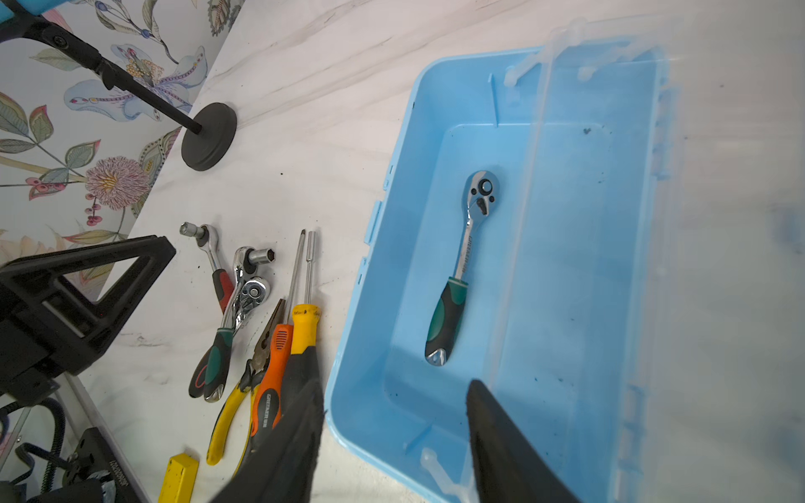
Nudge the yellow screwdriver seen at (303, 362) a little leftward in the picture: are the handle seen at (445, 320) and the yellow screwdriver seen at (303, 362) then further apart or closer together?
A) closer together
B) further apart
B
Should I tell a person facing the camera to turn to their left from the handle to find the orange screwdriver seen at (266, 414)?
A) yes
B) no
B
